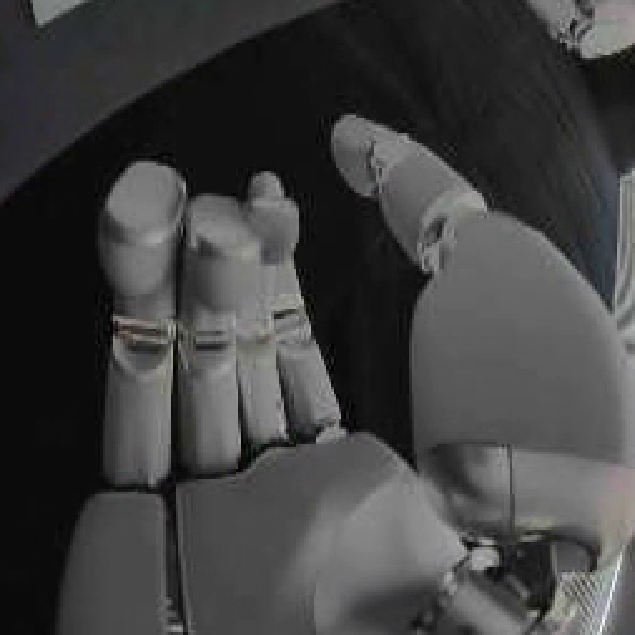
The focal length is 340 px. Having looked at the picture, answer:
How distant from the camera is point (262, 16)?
0.28m

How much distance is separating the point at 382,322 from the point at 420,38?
76.7 centimetres

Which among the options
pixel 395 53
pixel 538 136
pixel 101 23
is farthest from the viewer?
pixel 538 136

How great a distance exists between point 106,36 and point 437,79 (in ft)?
3.31

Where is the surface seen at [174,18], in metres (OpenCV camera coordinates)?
(-0.109, -0.167, 0.193)

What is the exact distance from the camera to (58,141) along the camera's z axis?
0.20 meters

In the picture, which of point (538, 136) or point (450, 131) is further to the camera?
point (538, 136)

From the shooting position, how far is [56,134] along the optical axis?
193mm

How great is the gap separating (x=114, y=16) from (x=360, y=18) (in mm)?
804

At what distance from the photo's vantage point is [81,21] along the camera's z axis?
133mm

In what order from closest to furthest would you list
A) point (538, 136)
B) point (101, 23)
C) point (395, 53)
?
point (101, 23), point (395, 53), point (538, 136)

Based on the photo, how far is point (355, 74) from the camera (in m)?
0.70

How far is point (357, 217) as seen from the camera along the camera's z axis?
0.65m

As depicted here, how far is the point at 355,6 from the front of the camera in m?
0.73

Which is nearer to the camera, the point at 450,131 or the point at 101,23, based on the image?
the point at 101,23

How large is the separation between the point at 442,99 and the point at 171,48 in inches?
36.15

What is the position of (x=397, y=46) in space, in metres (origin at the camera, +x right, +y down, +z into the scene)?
(0.224, -0.615, 0.811)

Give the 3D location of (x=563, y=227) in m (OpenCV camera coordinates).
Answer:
(1.213, -0.317, 1.364)

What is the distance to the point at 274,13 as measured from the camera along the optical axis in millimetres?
286

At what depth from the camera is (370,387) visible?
62.2 centimetres

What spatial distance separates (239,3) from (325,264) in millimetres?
402

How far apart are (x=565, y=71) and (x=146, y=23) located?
313.1cm
